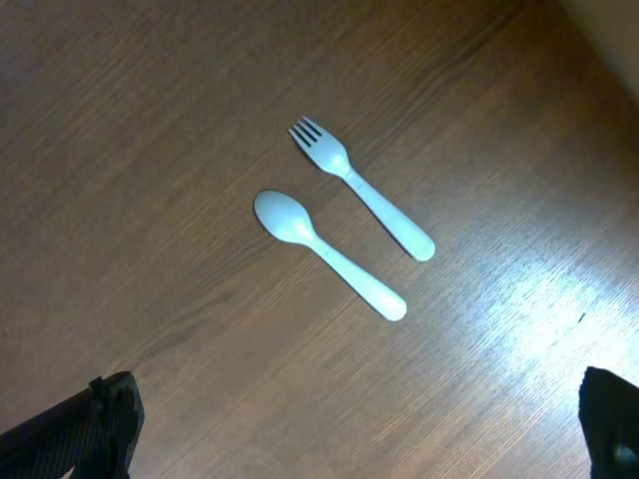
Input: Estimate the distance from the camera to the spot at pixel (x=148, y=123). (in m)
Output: 0.352 m.
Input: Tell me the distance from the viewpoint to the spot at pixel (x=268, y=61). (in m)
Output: 0.351 m.
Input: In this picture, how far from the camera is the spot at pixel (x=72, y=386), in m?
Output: 0.371 m.
